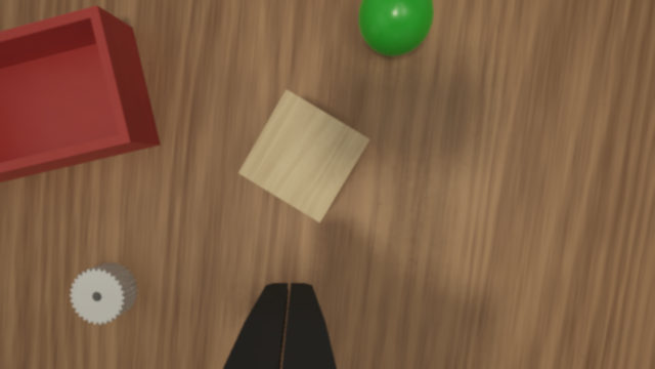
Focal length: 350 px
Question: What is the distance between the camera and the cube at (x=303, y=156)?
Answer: 18.5 cm

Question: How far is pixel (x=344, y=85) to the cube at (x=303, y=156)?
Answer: 7.2 cm

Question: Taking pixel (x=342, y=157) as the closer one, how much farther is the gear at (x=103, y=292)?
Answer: 5.1 cm

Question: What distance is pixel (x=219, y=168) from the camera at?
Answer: 24.0 cm

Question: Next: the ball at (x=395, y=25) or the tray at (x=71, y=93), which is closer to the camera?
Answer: The ball

